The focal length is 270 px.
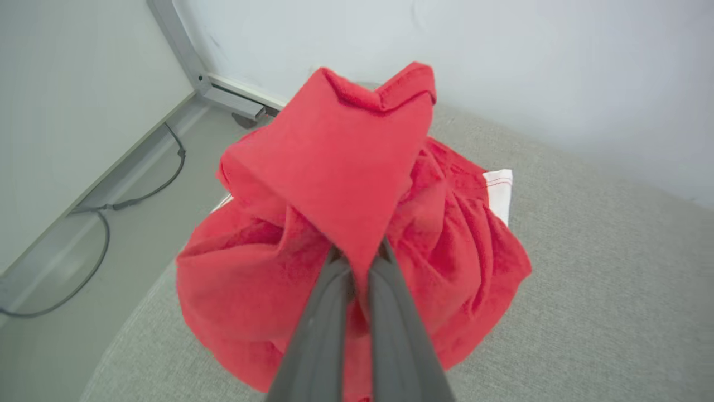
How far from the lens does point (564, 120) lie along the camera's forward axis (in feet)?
1.310

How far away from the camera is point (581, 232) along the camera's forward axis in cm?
23.1

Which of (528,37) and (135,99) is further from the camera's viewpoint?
(135,99)

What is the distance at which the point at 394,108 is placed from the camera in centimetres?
12.8

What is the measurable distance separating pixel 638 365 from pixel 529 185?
15.7 centimetres

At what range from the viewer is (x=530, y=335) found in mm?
188

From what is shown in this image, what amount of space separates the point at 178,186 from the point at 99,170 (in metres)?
0.152

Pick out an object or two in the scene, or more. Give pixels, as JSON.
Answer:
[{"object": "loose cable", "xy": [107, 233]}, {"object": "garment", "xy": [334, 162]}]

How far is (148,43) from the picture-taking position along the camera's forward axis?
1.758ft

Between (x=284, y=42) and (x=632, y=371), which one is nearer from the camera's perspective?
(x=632, y=371)

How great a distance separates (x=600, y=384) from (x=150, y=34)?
0.824m

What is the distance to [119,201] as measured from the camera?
0.621m

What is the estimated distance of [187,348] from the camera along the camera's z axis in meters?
0.196

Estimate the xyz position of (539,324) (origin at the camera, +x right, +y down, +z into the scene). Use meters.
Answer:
(0.135, 0.096, 0.191)

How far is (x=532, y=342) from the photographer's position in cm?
18.6

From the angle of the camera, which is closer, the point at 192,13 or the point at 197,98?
the point at 192,13

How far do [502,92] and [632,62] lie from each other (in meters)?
0.151

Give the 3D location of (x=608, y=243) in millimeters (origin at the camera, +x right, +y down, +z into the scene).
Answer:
(222, 44, 227)
